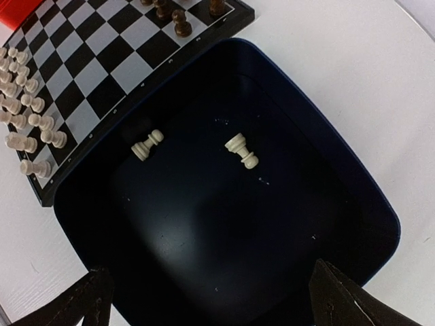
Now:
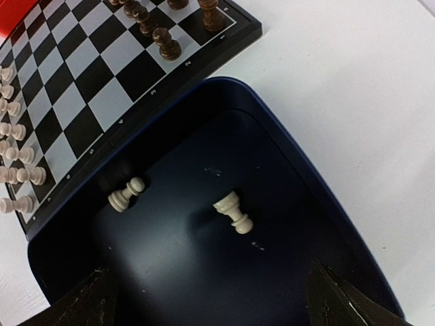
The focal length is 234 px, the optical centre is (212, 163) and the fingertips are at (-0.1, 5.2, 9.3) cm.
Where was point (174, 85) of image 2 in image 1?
[187, 55]
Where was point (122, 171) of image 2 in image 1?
[143, 124]
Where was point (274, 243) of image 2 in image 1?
[277, 178]
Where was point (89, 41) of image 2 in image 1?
[108, 24]
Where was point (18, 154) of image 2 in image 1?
[40, 120]
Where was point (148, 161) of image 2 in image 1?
[166, 117]
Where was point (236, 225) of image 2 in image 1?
[244, 161]
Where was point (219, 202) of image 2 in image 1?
[229, 141]
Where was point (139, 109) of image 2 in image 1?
[158, 74]
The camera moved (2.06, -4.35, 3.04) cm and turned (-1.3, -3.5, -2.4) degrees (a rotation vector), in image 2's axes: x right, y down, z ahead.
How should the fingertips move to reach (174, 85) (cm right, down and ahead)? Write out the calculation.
Same point in image 1: (187, 55)
Lens distortion: too large to triangulate
Estimated depth ≈ 15.5 cm
Right of the camera ≈ -2.7 cm
Down from the camera ≈ -5.4 cm
From the fingertips = (right, down, depth) − fingertips = (-2.7, -5.4, 15.5) − (-0.1, 5.2, 9.3) = (-2.6, -10.6, 6.2) cm
Would closing now pinch that exact spot? no
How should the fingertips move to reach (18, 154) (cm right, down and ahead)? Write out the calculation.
Same point in image 1: (40, 120)
Lens distortion: too large to triangulate
Estimated depth ≈ 15.8 cm
Right of the camera ≈ -17.2 cm
Down from the camera ≈ -0.8 cm
From the fingertips = (right, down, depth) − fingertips = (-17.2, -0.8, 15.8) − (-0.1, 5.2, 9.3) = (-17.1, -6.0, 6.5) cm
Would closing now pinch that exact spot? no
